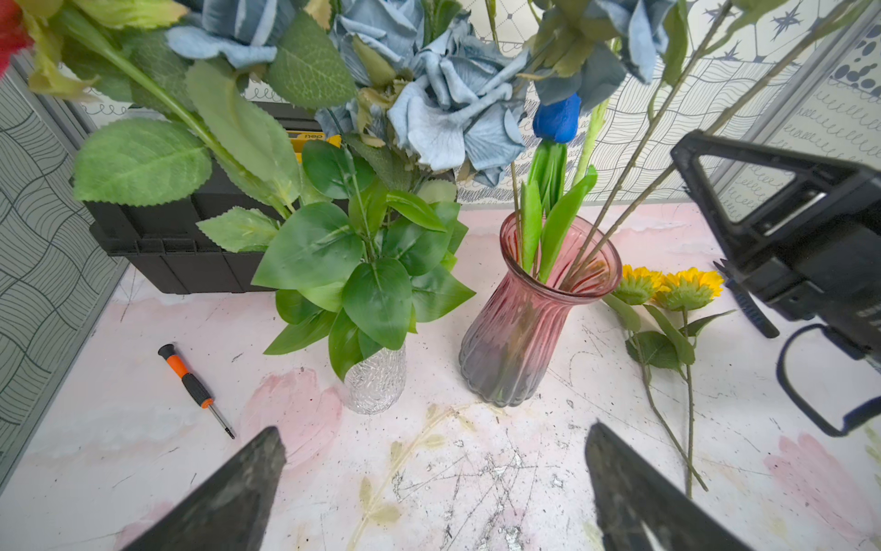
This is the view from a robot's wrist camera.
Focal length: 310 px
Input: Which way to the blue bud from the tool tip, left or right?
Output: right
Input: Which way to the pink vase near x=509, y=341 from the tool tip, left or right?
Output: right
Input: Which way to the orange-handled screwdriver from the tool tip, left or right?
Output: left
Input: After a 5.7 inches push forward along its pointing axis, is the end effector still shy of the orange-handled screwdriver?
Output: yes
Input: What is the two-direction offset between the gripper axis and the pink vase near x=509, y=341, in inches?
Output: right by 2.8 inches, down by 4.2 inches
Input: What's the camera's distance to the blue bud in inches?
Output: approximately 8.9 inches
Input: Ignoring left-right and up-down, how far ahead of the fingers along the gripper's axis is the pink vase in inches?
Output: approximately 6.8 inches
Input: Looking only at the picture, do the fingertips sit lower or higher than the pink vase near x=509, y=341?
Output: lower
